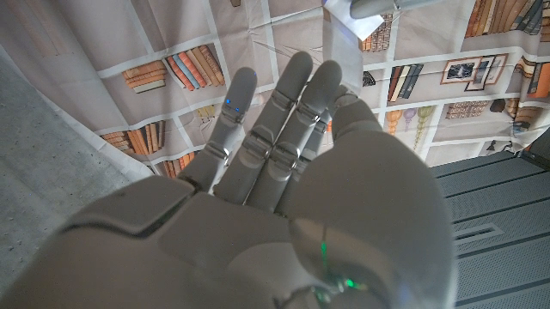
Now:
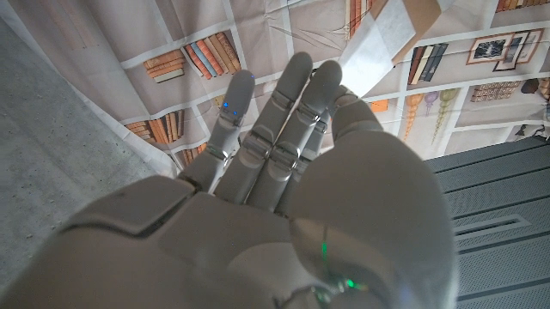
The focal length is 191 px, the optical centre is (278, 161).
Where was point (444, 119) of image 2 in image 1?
[422, 134]
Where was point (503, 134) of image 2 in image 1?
[475, 149]
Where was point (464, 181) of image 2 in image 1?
[444, 191]
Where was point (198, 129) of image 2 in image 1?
[179, 140]
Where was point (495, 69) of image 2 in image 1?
[466, 89]
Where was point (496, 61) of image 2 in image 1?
[467, 82]
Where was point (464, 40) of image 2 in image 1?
[437, 62]
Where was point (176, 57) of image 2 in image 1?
[157, 68]
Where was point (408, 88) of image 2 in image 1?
[388, 105]
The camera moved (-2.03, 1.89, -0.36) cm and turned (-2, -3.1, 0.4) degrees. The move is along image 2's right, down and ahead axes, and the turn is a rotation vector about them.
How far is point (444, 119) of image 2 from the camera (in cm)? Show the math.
In image 1: (422, 134)
Lens distortion: small
Corrected for the turn = (422, 134) rotated by (2, 3.1, -0.4) degrees = (440, 125)
Shift in y = 125 - 119 = 6 px, too small to triangulate
Depth by eye ≈ 71.1 cm
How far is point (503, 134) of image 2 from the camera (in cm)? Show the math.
In image 1: (475, 149)
Lens distortion: small
Corrected for the turn = (475, 149) rotated by (2, 3.1, -0.4) degrees = (498, 140)
Shift in y = 140 - 134 = 6 px, too small to triangulate
Depth by eye ≈ 74.6 cm
